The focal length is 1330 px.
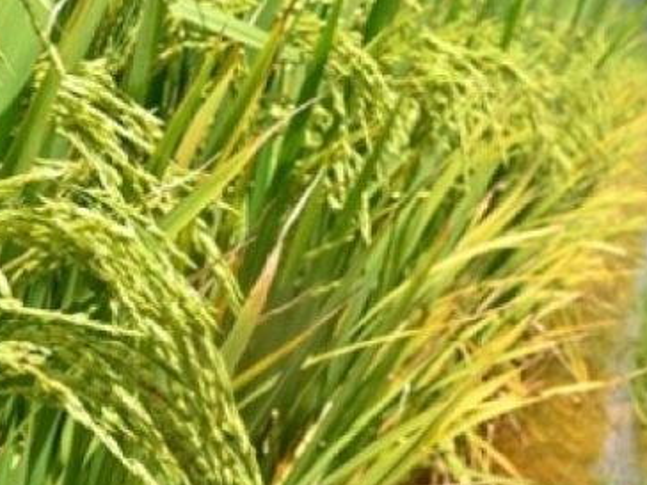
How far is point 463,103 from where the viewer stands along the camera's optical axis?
6.59 ft

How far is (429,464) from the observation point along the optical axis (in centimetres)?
289

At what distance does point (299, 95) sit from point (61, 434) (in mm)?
445

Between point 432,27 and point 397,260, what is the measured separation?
68cm

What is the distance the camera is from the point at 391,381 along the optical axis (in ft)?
6.63

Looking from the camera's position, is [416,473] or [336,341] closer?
[336,341]

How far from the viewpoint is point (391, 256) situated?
195 centimetres

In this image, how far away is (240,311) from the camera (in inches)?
40.8

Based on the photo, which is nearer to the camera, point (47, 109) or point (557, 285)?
point (47, 109)

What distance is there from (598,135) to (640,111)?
4224mm

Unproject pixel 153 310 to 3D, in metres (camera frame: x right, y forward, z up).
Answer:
(-0.08, 0.64, -0.03)

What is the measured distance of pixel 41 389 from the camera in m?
0.75

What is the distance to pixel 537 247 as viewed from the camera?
10.0 feet

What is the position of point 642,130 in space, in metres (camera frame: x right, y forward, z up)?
(1.90, 7.87, 0.67)

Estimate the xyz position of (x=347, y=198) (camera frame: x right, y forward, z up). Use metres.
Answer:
(0.03, 1.59, 0.05)

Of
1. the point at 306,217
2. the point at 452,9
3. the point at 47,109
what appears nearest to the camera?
the point at 47,109

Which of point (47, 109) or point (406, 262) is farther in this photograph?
point (406, 262)

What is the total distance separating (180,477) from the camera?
2.33ft

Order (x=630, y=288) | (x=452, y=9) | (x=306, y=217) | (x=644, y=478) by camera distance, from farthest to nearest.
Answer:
(x=630, y=288) → (x=644, y=478) → (x=452, y=9) → (x=306, y=217)

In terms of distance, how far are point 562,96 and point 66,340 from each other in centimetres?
417

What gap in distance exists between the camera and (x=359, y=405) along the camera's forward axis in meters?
1.74

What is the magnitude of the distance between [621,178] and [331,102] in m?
4.86

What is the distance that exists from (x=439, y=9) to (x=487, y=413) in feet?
3.28
